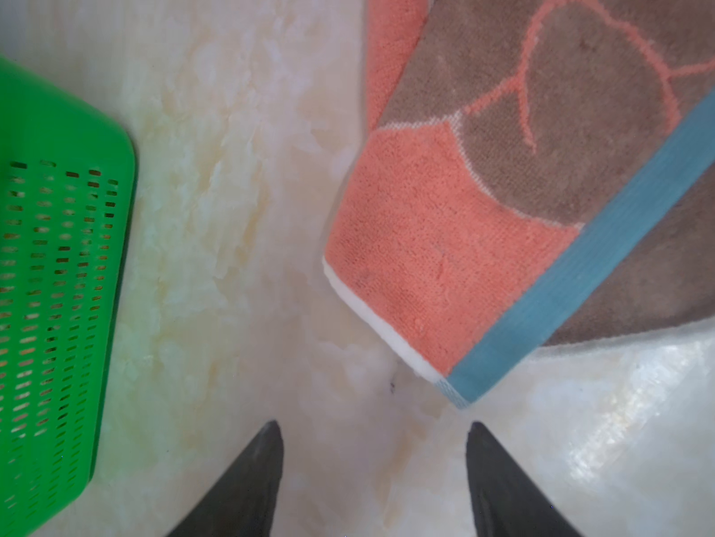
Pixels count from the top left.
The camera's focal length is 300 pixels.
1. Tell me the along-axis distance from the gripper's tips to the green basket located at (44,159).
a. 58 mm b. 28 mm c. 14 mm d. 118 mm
d
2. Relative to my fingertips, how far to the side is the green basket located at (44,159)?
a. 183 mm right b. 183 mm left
b
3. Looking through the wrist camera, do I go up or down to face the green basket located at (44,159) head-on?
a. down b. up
b
